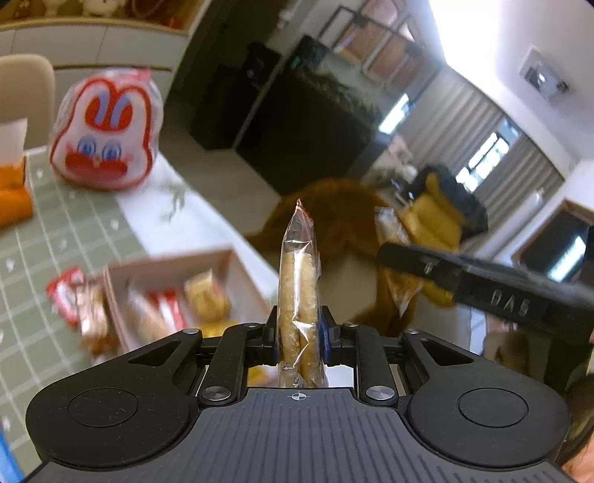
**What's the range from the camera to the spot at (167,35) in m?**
From where the picture was taken, the spot at (167,35) is about 0.901 meters away.

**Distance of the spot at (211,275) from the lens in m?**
The range from the camera to the spot at (211,275) is 0.392 meters.

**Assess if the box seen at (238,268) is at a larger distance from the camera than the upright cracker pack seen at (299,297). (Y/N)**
Y

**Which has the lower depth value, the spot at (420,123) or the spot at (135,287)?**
From the camera's viewpoint, the closer of the spot at (420,123) and the spot at (135,287) is the spot at (135,287).

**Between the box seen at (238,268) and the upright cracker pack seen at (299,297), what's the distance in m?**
The upright cracker pack seen at (299,297) lies at a distance from the box seen at (238,268) of about 0.307 meters.

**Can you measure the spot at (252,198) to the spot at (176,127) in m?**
The distance of the spot at (252,198) from the spot at (176,127) is about 1.041 meters.

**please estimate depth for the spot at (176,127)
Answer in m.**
The spot at (176,127) sits 2.210 meters from the camera.

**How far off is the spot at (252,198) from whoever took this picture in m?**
The spot at (252,198) sits 2.118 meters from the camera.

